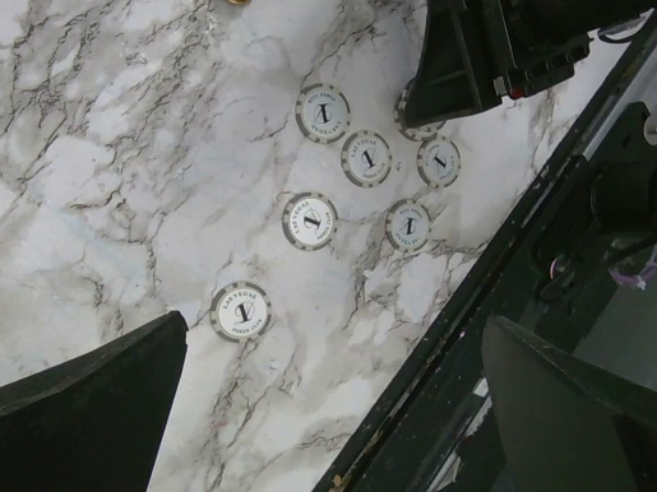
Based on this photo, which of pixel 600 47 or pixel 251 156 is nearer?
pixel 251 156

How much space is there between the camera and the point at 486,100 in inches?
10.80

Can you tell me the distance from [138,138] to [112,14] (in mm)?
69

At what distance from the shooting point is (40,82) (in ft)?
0.92

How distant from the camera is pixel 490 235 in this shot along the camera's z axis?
41.4 centimetres

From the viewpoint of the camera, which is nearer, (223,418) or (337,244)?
(223,418)

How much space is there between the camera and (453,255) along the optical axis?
39.9cm

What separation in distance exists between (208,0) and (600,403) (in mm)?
314

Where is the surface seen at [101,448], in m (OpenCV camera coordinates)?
(-0.047, 0.042, 0.103)

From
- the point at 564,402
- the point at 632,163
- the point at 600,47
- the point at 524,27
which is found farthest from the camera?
the point at 600,47

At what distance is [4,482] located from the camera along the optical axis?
0.07m

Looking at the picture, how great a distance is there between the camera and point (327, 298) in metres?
0.36

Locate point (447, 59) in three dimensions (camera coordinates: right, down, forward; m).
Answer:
(0.070, -0.110, 0.294)

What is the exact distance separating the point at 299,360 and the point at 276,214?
0.10 metres

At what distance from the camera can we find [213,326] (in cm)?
32.4

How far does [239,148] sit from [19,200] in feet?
0.41

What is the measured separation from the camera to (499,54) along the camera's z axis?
10.09 inches

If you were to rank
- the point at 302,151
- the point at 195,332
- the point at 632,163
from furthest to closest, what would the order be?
the point at 632,163
the point at 302,151
the point at 195,332

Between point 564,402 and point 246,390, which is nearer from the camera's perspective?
point 564,402

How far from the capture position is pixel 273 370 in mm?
342

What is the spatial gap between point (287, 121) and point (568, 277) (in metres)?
0.29

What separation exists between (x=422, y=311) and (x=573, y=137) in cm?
22.0

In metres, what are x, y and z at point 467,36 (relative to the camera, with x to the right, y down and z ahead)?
(0.074, -0.111, 0.263)
